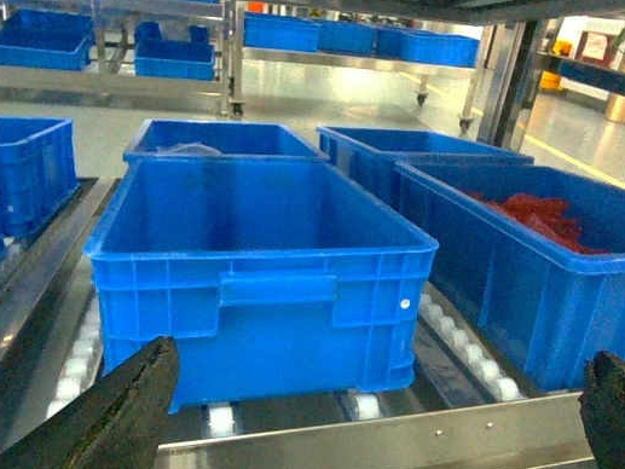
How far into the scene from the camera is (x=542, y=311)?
53.5 centimetres

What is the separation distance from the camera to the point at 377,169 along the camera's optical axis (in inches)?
38.02

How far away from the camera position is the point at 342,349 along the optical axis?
0.489 meters

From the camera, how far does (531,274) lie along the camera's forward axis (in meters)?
0.552

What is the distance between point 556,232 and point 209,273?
697mm

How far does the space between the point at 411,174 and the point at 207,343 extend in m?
0.514

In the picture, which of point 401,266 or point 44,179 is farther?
point 44,179

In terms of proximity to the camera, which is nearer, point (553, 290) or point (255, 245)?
point (553, 290)

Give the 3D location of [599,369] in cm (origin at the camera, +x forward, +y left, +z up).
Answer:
(9.8, -5.9, -2.8)

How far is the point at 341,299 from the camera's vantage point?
0.463 m

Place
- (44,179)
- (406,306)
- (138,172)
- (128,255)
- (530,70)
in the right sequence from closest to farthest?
(128,255), (406,306), (138,172), (44,179), (530,70)

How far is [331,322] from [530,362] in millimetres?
257

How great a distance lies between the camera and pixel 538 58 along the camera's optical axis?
1171mm

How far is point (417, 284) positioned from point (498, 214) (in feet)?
0.650

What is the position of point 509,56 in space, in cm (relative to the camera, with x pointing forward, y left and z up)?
(118.2, -48.8, 44.2)

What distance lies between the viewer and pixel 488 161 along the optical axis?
99.0 cm

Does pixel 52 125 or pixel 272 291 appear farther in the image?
pixel 52 125

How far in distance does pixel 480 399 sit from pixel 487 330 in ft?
0.475

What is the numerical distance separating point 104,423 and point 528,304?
1.847 feet

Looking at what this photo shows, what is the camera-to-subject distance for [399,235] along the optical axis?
543mm

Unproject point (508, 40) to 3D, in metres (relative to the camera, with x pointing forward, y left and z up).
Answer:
(1.161, -0.476, 0.473)

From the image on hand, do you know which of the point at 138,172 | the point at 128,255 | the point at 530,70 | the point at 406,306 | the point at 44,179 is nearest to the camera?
the point at 128,255

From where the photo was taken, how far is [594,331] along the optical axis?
1.736 ft
